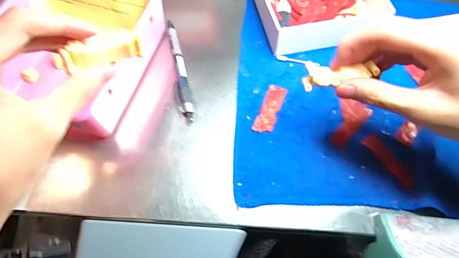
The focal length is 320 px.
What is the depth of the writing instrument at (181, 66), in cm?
36.0
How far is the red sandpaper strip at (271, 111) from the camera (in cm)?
33.9
